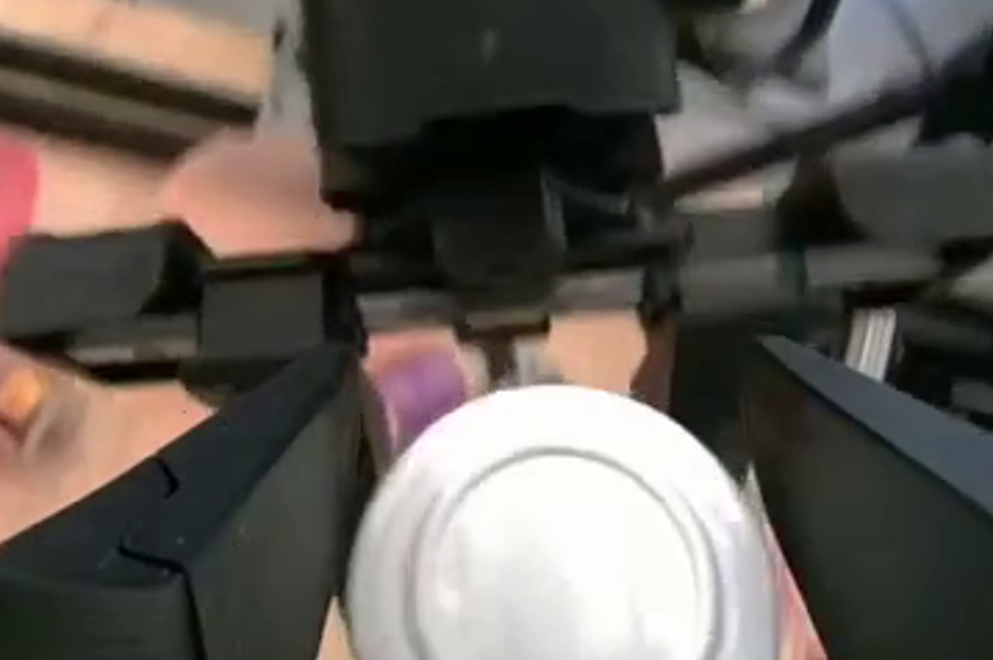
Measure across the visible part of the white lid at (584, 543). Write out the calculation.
True span ≈ 4.2 cm
Opposite edges: (359, 543), (764, 543)
Span in pixels = 764 - 359 = 405 px
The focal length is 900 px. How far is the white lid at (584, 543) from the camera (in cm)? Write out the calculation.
Depth = focal length · true span / span in pixels = 900 · 4.2 / 405 = 9.3 cm
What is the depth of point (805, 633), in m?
0.452
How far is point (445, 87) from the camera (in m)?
0.118
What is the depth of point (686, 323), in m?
0.150
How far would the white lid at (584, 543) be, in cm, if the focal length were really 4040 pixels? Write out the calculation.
Depth = focal length · true span / span in pixels = 4040 · 4.2 / 405 = 41.9 cm
